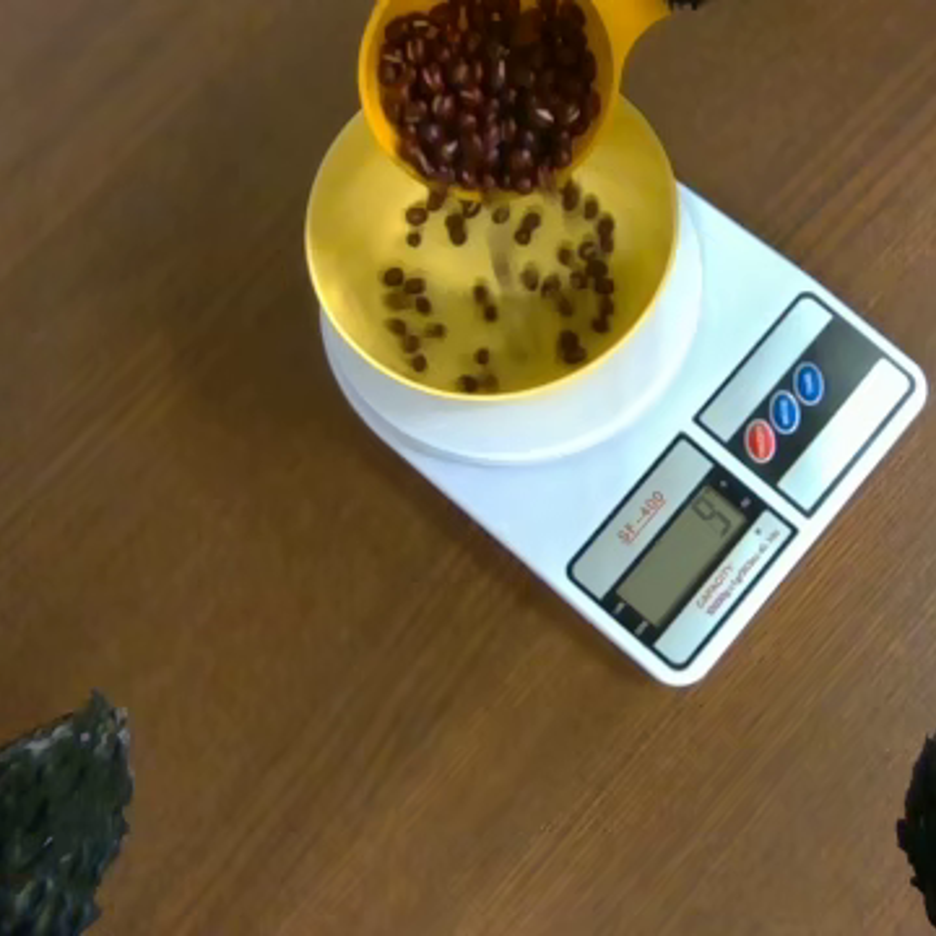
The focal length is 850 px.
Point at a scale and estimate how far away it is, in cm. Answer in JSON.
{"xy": [661, 479], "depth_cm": 30.9}
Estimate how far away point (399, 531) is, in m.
0.334
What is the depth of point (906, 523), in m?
0.320
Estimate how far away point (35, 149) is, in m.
0.388
